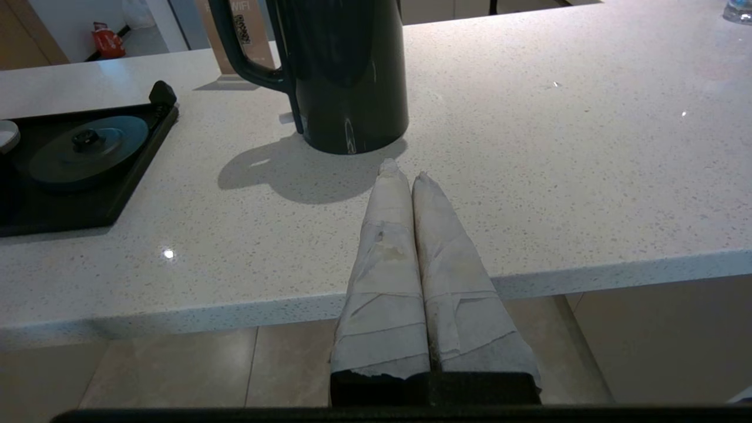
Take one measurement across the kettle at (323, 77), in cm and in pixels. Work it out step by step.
Actual span ≈ 18.1 cm
Opposite edges: (241, 77), (405, 77)
Apparent span = 405 − 241 = 164 px
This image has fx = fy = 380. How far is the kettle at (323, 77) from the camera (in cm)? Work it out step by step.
Distance = focal length × actual span / apparent span = 380 × 18.1 / 164 = 41.9 cm
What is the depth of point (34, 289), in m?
0.344
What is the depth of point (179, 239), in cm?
37.3
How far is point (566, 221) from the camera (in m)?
0.350
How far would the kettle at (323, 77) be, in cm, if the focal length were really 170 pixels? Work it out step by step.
Distance = focal length × actual span / apparent span = 170 × 18.1 / 164 = 18.8 cm
